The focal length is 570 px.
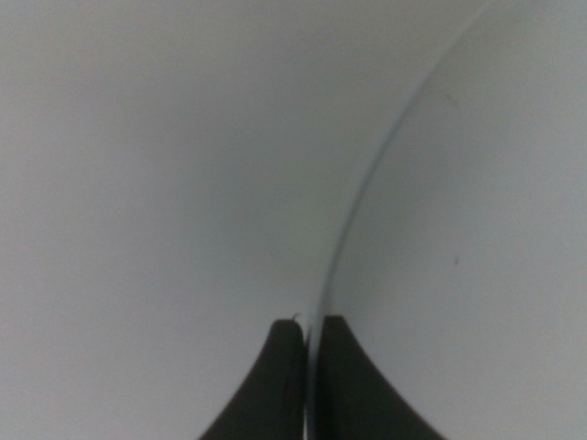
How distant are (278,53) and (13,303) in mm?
108

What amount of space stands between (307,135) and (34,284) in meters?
0.093

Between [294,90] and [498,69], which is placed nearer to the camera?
[498,69]

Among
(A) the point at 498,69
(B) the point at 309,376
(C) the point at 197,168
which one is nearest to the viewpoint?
(B) the point at 309,376

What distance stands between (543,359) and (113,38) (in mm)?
152

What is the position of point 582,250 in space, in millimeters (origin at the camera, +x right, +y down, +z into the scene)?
(80, 8, 156)

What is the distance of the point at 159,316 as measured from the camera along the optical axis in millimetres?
177

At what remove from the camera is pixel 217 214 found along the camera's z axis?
174mm

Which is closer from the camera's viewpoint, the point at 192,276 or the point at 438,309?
the point at 438,309

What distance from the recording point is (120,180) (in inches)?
6.64

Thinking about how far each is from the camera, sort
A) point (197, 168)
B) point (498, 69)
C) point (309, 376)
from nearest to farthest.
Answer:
point (309, 376)
point (498, 69)
point (197, 168)

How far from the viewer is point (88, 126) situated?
165mm

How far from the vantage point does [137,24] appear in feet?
0.533

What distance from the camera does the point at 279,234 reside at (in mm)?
178

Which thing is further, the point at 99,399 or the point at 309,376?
the point at 99,399

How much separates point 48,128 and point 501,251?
0.132 m

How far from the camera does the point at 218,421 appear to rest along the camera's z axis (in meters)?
0.080

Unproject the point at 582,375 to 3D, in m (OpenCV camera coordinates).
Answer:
(0.082, 0.044, 0.162)

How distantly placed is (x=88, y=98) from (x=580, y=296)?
150mm

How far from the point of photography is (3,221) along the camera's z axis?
166 millimetres

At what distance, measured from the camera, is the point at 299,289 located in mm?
182

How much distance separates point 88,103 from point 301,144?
0.063m

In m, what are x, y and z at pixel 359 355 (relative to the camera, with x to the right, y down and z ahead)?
(0.012, 0.024, 0.098)
